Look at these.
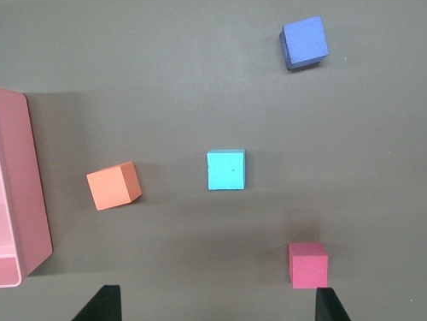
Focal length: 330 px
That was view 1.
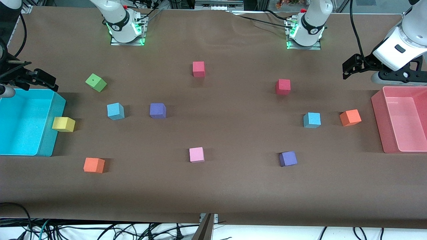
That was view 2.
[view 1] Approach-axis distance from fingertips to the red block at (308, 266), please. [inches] Estimated 14.9 inches.
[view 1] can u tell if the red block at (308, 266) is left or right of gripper It's right for the red block at (308, 266).
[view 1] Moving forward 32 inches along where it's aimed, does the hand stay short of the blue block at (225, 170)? No
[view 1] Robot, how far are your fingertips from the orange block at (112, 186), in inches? 16.7 inches, roughly.
